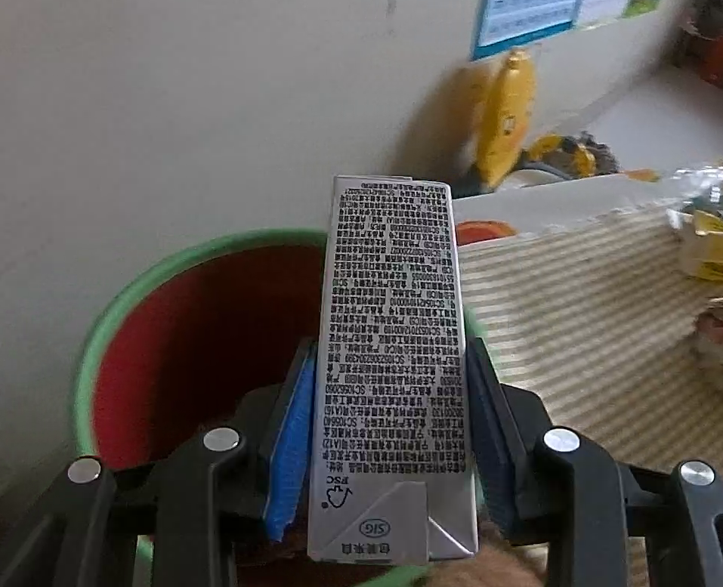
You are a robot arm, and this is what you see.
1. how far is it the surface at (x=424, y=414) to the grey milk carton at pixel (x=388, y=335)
2.1cm or so.
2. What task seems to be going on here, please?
Holding a carton over a bin
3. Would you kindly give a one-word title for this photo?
Gripping
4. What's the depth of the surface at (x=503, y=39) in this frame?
It's roughly 67.9cm from the lens.
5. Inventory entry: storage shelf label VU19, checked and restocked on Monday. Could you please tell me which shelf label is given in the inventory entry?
The shelf label given in the entry is VU19.
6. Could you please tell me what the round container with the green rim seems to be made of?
It seems to be made of plastic.
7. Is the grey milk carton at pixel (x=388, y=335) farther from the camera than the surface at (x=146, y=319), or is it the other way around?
The surface at (x=146, y=319) is more distant.
